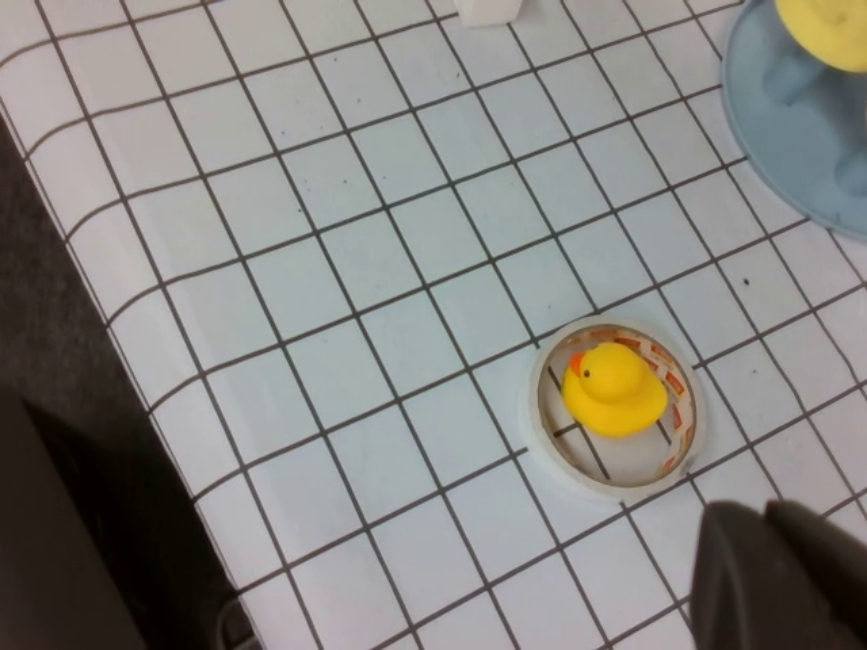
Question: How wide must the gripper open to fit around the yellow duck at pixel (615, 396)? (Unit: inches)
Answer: I'd estimate 1.9 in.

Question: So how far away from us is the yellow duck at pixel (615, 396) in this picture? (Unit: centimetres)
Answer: It's 38.7 cm away.

